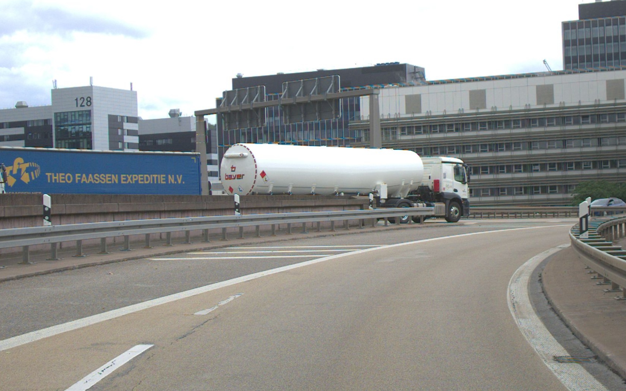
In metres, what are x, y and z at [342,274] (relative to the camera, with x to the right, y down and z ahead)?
(0.52, 1.38, 22.80)

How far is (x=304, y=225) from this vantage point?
4257 cm

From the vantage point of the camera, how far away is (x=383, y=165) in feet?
187

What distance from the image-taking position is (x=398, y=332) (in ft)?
45.5

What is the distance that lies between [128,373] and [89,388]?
75 cm

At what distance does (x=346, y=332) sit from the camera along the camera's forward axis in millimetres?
13732

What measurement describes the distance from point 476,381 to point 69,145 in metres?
54.6

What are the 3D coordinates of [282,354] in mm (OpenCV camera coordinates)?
(-277, 1455, 11914)

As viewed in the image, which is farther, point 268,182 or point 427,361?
point 268,182

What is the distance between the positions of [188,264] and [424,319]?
33.5 ft

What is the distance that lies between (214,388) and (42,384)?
4.32 ft

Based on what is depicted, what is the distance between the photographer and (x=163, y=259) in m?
25.9

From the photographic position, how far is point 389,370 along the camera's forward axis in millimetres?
10975

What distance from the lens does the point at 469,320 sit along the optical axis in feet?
50.3

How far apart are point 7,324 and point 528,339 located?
18.2ft

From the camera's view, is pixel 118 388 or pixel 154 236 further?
pixel 154 236

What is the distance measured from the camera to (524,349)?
12.5 m

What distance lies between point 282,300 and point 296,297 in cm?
42

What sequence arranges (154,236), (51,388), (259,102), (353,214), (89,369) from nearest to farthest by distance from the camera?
(51,388) → (89,369) → (154,236) → (353,214) → (259,102)

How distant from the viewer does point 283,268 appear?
24277 mm

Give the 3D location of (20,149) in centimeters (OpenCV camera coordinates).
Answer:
(-1387, -216, 6131)

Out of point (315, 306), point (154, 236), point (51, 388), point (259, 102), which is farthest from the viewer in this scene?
point (259, 102)
